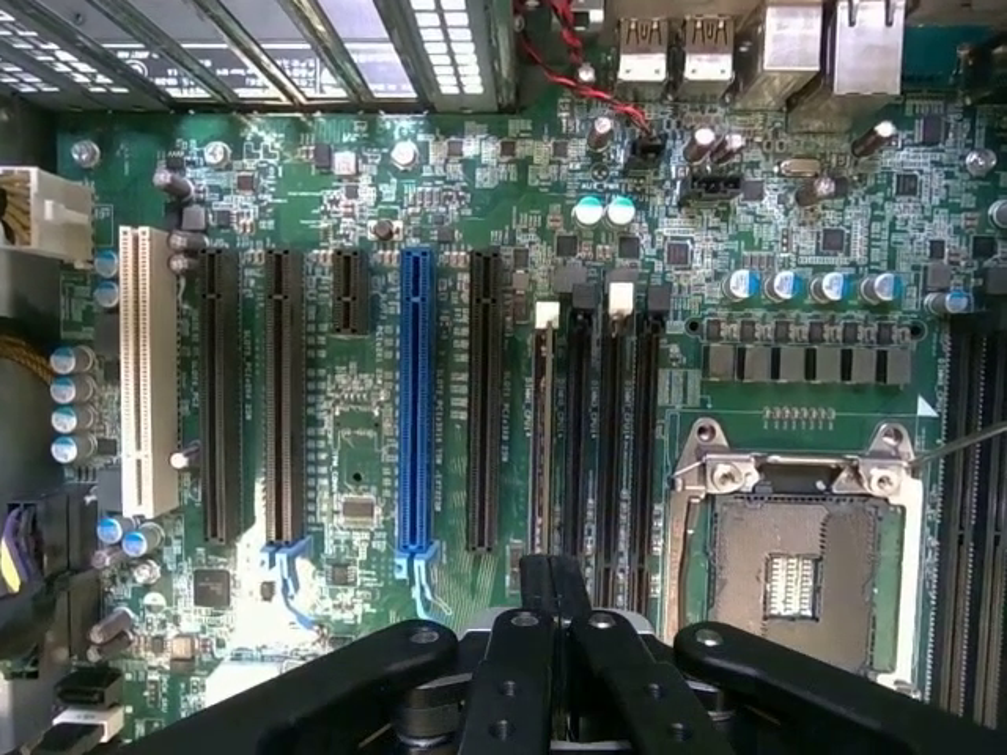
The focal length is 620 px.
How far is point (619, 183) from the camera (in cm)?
18.5
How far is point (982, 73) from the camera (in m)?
0.175
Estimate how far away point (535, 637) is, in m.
0.102
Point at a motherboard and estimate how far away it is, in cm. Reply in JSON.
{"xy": [411, 353], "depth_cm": 18.5}
